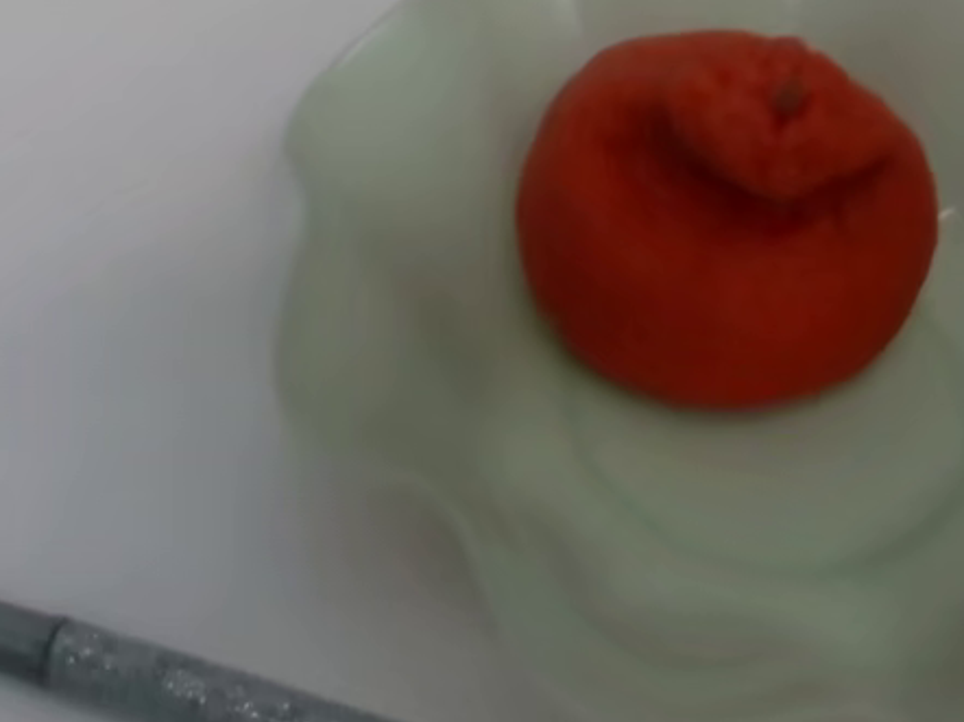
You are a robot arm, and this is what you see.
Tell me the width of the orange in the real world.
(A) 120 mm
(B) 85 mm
(B) 85 mm
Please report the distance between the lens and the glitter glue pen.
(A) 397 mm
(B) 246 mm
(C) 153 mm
(B) 246 mm
